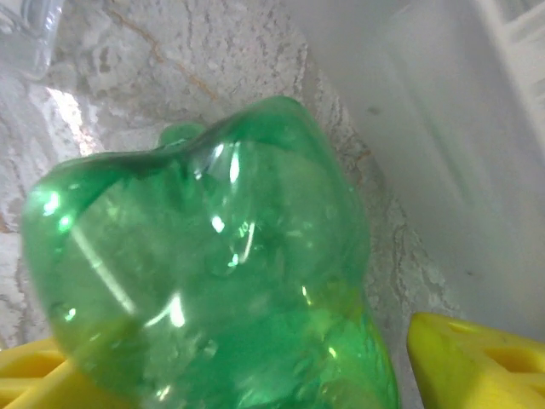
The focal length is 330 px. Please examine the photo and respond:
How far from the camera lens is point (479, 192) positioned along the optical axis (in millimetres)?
113

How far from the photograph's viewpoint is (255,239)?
6.2 centimetres

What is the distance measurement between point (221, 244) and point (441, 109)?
87 mm

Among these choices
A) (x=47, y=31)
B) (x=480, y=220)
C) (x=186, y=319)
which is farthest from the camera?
(x=480, y=220)

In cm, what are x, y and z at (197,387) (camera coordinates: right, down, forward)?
(-1.4, 3.3, 6.0)

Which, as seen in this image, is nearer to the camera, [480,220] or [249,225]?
[249,225]

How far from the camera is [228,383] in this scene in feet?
0.199

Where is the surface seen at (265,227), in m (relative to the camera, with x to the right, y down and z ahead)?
(-0.002, 0.004, 0.063)

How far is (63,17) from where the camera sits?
3.50 inches

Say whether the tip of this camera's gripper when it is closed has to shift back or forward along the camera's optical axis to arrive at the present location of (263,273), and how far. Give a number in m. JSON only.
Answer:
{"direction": "back", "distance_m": 0.031}

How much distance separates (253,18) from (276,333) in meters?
0.085

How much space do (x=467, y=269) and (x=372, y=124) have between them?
63mm

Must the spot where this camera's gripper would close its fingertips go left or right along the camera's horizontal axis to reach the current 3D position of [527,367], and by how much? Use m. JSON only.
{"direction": "right", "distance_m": 0.052}

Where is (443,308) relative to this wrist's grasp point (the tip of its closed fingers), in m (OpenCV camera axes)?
(0.060, 0.002, 0.026)

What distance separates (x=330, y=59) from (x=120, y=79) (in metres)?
0.062

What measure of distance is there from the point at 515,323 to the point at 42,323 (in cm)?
16.4

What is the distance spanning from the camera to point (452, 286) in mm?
118

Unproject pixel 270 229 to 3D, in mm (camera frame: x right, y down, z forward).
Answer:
(-1, 5, 64)

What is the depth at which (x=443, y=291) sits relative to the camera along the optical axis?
0.118 m

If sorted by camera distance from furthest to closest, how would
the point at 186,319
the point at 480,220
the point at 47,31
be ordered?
1. the point at 480,220
2. the point at 47,31
3. the point at 186,319

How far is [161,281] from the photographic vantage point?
6.1 cm

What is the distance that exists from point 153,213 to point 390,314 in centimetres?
9.2

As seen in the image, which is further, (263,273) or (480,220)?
(480,220)

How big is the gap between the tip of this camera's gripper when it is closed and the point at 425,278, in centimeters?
5.8

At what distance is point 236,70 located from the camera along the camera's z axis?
97 mm

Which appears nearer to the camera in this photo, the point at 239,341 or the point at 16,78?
the point at 239,341

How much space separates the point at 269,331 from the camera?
64 mm
